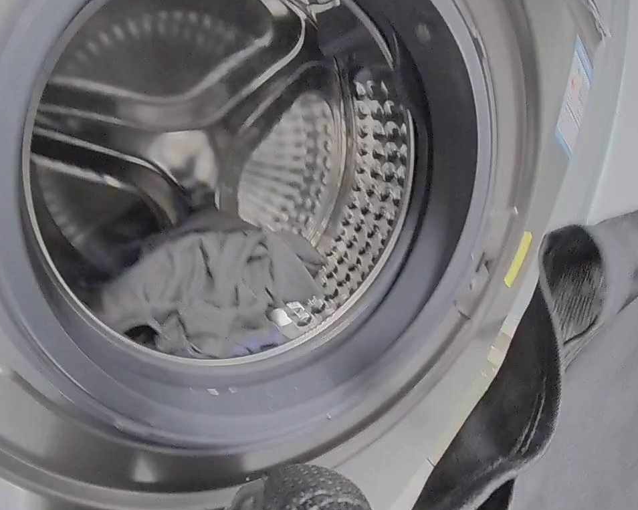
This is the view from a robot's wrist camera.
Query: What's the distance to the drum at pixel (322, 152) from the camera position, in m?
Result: 0.52 meters.
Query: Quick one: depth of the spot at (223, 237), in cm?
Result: 32 centimeters.
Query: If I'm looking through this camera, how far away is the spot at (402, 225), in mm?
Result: 325 millimeters.
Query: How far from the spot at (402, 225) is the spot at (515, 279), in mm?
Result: 139 millimeters.
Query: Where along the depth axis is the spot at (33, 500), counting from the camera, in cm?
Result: 13 centimeters.
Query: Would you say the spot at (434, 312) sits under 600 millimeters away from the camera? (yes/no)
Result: Yes.
